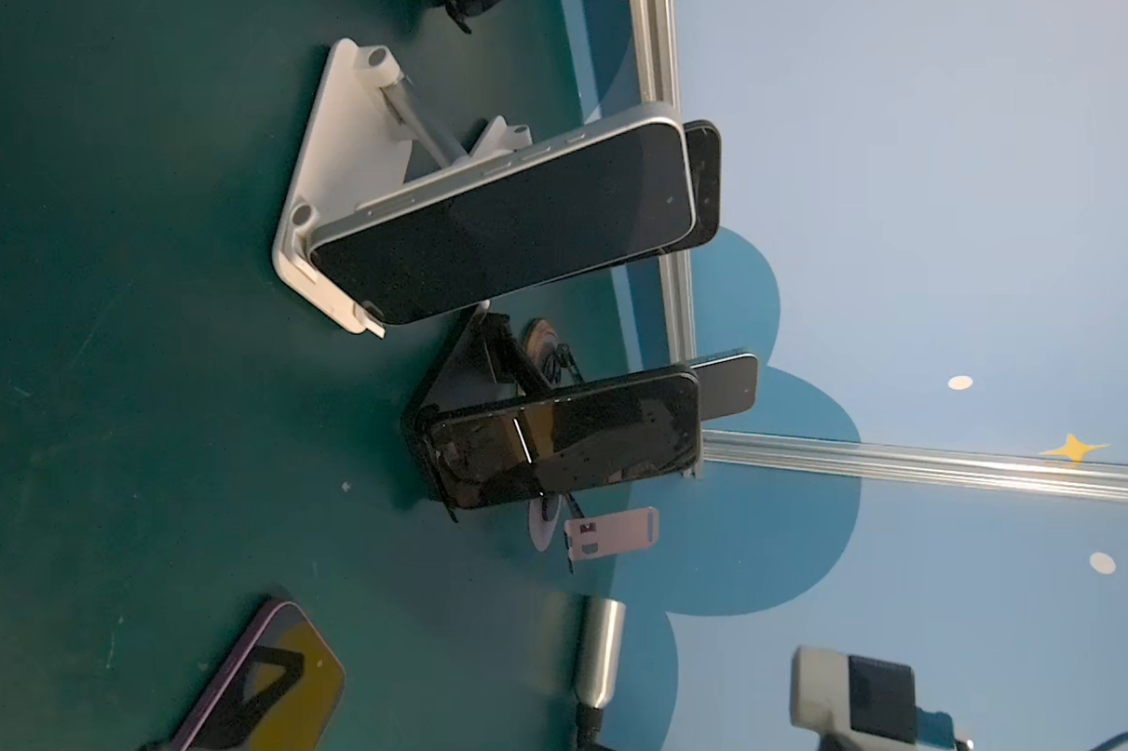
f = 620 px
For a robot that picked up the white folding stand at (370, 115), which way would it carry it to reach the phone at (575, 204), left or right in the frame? Right
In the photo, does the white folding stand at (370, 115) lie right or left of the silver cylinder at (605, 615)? Left
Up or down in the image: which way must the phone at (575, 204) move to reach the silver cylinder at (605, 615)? Down
